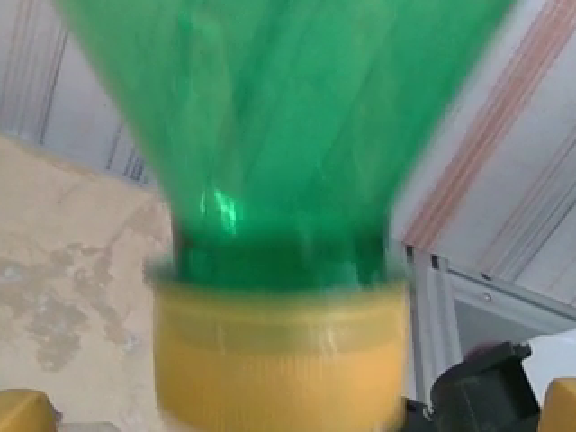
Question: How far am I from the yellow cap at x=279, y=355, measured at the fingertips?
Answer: Around 0.016 metres to the yellow cap at x=279, y=355.

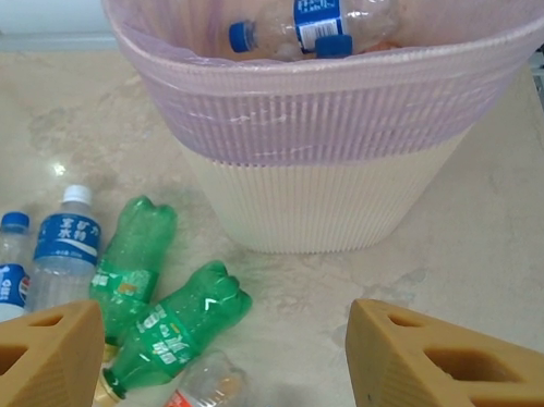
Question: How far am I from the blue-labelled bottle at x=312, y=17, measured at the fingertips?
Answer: Around 0.350 metres to the blue-labelled bottle at x=312, y=17.

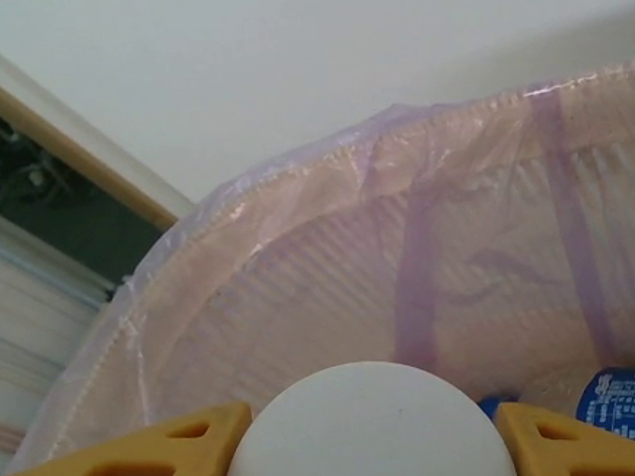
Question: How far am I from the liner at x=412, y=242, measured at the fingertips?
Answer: Around 0.111 metres to the liner at x=412, y=242.

